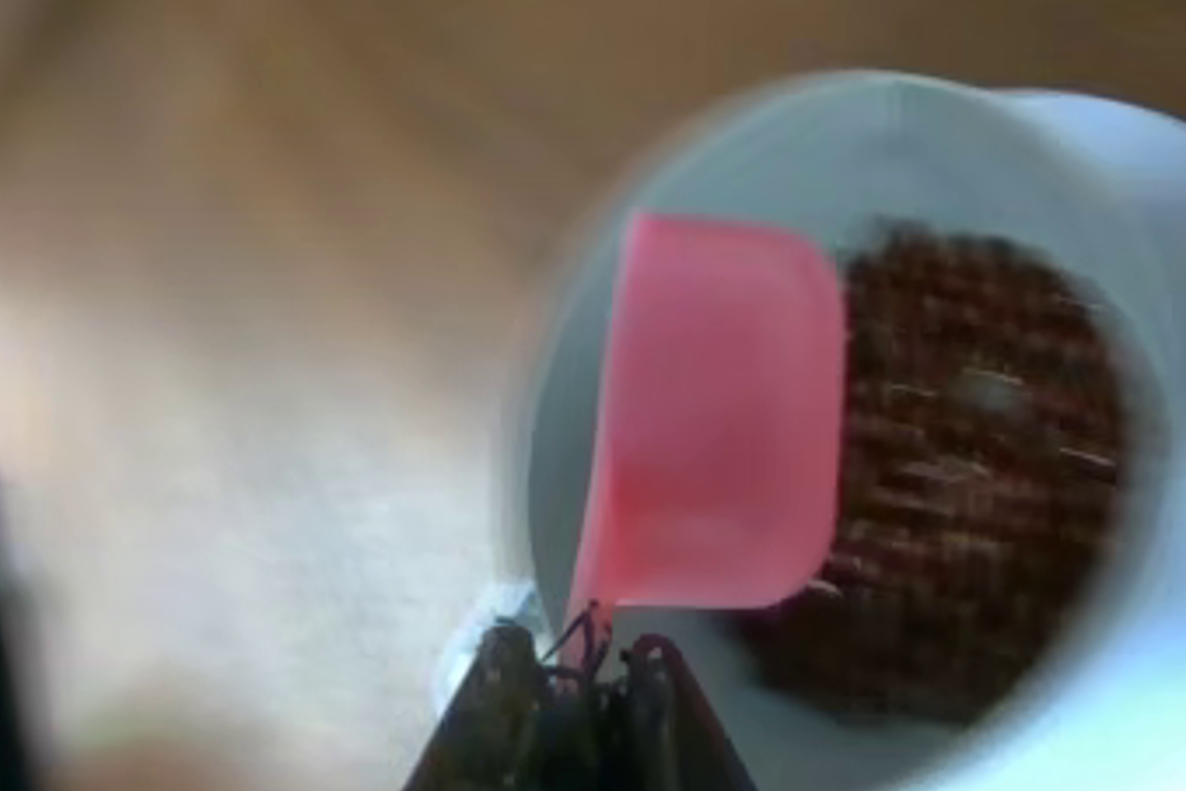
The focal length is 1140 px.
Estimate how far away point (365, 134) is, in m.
0.469
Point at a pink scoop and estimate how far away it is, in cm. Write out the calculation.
Position in the image: (708, 519)
Opposite edges: (695, 607), (750, 226)
Size in pixels = sqrt((750 - 695)^2 + (607 - 226)^2) = 385 px
Physical size: about 3.7 cm
Depth = focal length * physical size / size in pixels = 1140 * 3.7 / 385 = 11.0 cm
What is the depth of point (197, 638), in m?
0.428
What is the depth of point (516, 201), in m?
0.388
